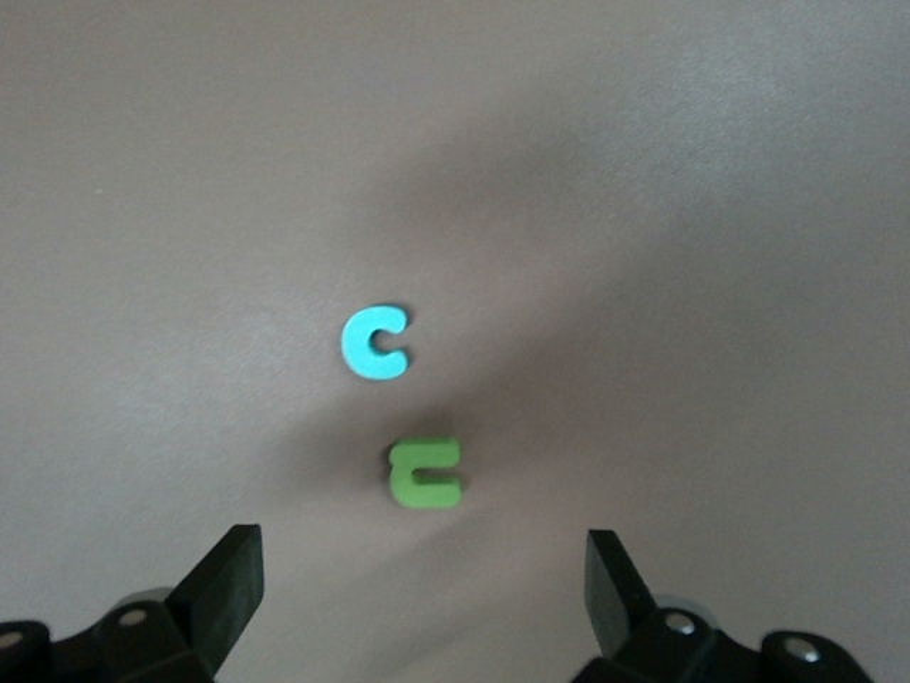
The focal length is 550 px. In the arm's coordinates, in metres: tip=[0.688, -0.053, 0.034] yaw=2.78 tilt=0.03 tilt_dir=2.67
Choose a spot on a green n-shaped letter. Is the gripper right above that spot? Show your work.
Green n-shaped letter: pixel (415, 490)
Going straight down, the gripper lands at: (428, 509)
Offset right in the image: about -0.004 m
Offset up in the image: about 0.010 m
Image right, in the arm's axes = (cos(yaw), sin(yaw)) = (cos(2.78), sin(2.78)) = (-0.935, 0.354)
Image up, in the arm's axes = (-sin(yaw), cos(yaw)) = (-0.354, -0.935)
Move = offset right * image right + offset up * image up = -0.004 * (-0.935, 0.354) + 0.010 * (-0.354, -0.935) = (0.000, -0.011) m
Target = tip + move = (0.688, -0.053) + (0.000, -0.011) = (0.688, -0.064) m
Length of the move = sqrt(0.000^2 + (-0.011)^2) = 0.011 m
Lined up (within 0.02 m)? 0.011 < 0.02, so yes
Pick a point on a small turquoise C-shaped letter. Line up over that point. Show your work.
Small turquoise C-shaped letter: pixel (371, 363)
Going straight down, the gripper lands at: (428, 509)
Offset right in the image: about -0.018 m
Offset up in the image: about 0.055 m
Image right, in the arm's axes = (cos(yaw), sin(yaw)) = (cos(2.78), sin(2.78)) = (-0.935, 0.354)
Image up, in the arm's axes = (-sin(yaw), cos(yaw)) = (-0.354, -0.935)
Move = offset right * image right + offset up * image up = -0.018 * (-0.935, 0.354) + 0.055 * (-0.354, -0.935) = (-0.003, -0.058) m
Target = tip + move = (0.688, -0.053) + (-0.003, -0.058) = (0.685, -0.111) m
Length of the move = sqrt((-0.003)^2 + (-0.058)^2) = 0.058 m
Lined up before moving (within 0.02 m)? 0.058 >= 0.02, so no
